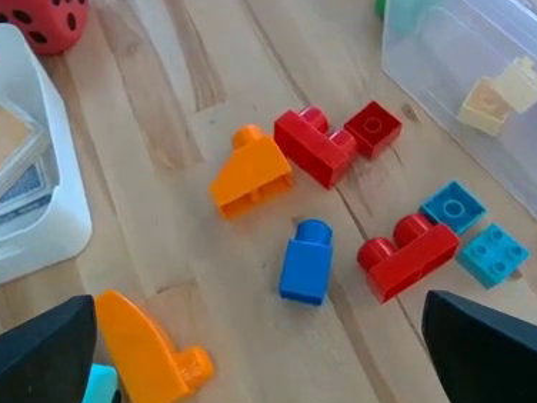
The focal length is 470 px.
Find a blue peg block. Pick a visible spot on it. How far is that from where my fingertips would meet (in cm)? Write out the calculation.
Where the fingertips would meet: pixel (272, 321), depth ≈ 10.9 cm
Blue peg block: pixel (304, 262), depth ≈ 32.8 cm
Ahead = object depth − fingertip depth = 32.8 − 10.9 = 21.9 cm
Right of the fingertips ≈ 4.4 cm
Down from the fingertips ≈ -0.4 cm
Straight-line distance = √(ahead² + right² + down²) = √(21.9² + 4.4² + (-0.4)²) = 22.3 cm
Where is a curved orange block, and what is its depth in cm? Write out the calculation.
Location: (147, 353)
Edges: (131, 300), (180, 400)
Size in the image = √((180 − 131)² + (400 − 300)²) = 111 px
Real size ≈ 8.0 cm
Distance from the camera = focal length × real size / size in the image = 470 × 8.0 / 111 = 33.9 cm
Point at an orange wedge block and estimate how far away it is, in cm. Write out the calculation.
Location: (252, 172)
Edges: (209, 190), (281, 148)
Size in the image = √((281 − 209)² + (190 − 148)²) = 83 px
Real size ≈ 6.4 cm
Distance from the camera = focal length × real size / size in the image = 470 × 6.4 / 83 = 36.2 cm
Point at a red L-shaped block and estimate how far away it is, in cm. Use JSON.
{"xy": [410, 255], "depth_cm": 31.6}
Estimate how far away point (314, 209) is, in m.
0.372
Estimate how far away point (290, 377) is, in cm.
33.4
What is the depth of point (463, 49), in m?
0.289
